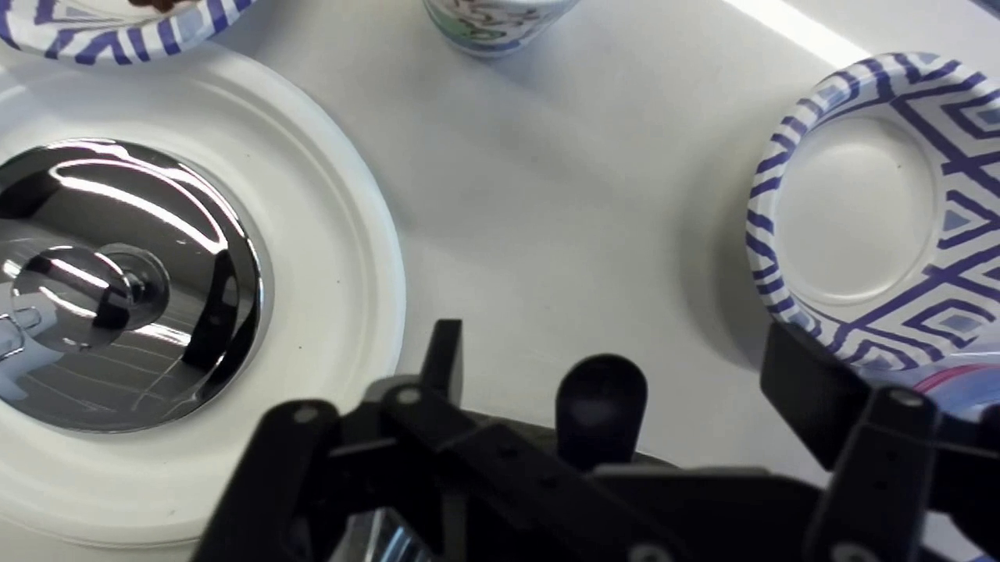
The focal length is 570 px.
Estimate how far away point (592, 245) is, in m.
0.288
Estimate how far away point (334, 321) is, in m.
0.273
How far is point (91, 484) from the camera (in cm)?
26.4
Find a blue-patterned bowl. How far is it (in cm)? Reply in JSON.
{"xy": [88, 32], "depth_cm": 21.4}
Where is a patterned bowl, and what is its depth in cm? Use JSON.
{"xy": [873, 213], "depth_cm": 30.3}
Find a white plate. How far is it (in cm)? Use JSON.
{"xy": [112, 490], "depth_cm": 26.5}
